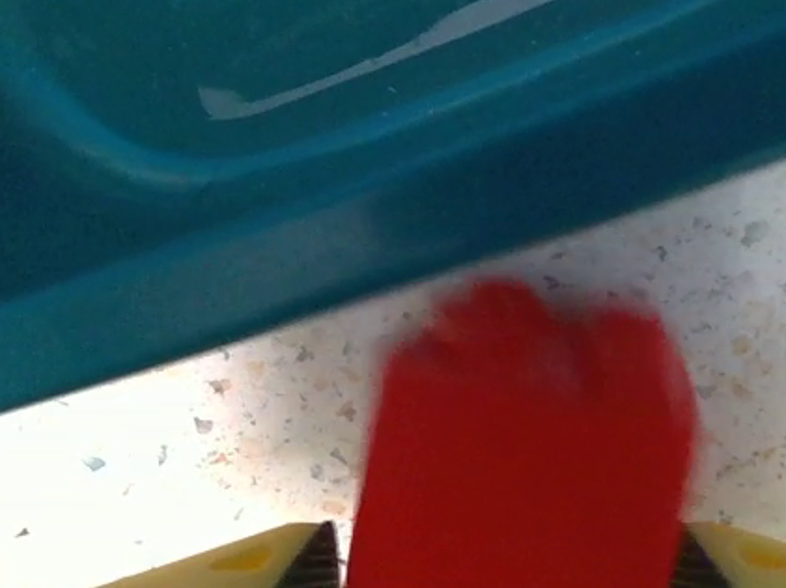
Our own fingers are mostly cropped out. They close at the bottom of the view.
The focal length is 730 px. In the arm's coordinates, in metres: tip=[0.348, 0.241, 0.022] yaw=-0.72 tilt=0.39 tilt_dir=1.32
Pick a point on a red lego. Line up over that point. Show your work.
Red lego: pixel (525, 516)
Where the gripper would land: (500, 560)
Offset right in the image ≈ 0.004 m
Offset up in the image ≈ 0.010 m
Image right, in the arm's axes = (cos(yaw), sin(yaw)) = (cos(-0.72), sin(-0.72)) = (0.752, -0.659)
Image up, in the arm's axes = (-sin(yaw), cos(yaw)) = (0.659, 0.752)
Move = offset right × image right + offset up × image up = 0.004 × (0.752, -0.659) + 0.010 × (0.659, 0.752) = (0.010, 0.005) m
Goal = tip + move = (0.348, 0.241) + (0.010, 0.005) = (0.358, 0.246) m
Length of the move = √(0.010² + 0.005²) = 0.011 m
Lined up to begin with (within 0.02 m)? 0.011 < 0.02, so yes
